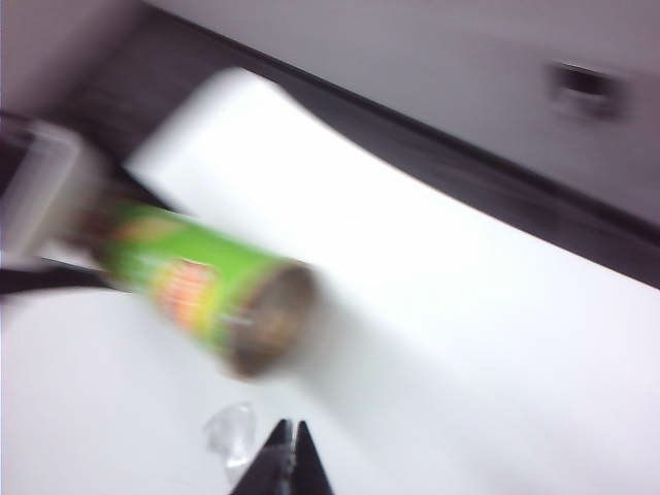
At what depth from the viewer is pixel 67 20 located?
2.252m

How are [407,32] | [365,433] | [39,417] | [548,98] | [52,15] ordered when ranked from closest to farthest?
[365,433] → [39,417] → [548,98] → [407,32] → [52,15]

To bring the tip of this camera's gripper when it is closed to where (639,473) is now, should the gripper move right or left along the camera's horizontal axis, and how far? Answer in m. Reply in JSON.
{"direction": "right", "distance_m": 0.150}

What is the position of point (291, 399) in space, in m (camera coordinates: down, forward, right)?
(0.106, 0.325, -0.031)

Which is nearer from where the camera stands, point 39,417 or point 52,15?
point 39,417

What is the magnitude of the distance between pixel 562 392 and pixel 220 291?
185 millimetres

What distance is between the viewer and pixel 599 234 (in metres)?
0.910

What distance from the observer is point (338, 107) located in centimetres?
152.2

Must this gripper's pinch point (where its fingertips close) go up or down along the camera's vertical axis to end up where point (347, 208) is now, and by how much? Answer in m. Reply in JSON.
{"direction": "up", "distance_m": 0.068}

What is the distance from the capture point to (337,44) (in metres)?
1.215

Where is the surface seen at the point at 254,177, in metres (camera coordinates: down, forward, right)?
(-0.068, 0.471, -0.082)

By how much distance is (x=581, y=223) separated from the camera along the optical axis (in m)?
0.936

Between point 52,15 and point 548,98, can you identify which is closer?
point 548,98

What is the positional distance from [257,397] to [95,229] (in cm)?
15.9

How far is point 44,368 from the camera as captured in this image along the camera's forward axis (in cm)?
47.7

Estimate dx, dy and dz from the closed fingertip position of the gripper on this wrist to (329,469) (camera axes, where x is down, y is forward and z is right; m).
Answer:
(0.100, 0.193, 0.005)

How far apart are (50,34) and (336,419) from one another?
8.501 ft

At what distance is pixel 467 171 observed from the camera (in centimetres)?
113.9

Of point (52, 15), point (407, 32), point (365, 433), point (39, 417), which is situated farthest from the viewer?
point (52, 15)

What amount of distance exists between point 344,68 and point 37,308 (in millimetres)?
1020

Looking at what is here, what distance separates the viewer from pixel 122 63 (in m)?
2.591

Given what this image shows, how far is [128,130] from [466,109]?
1697 millimetres

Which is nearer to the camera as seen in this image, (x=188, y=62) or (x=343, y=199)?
(x=343, y=199)

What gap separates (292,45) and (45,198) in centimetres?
139.4

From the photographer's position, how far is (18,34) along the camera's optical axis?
210.5cm

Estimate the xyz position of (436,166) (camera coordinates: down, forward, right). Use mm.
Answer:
(-204, 1200, 258)

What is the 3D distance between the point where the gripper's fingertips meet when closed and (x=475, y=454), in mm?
195
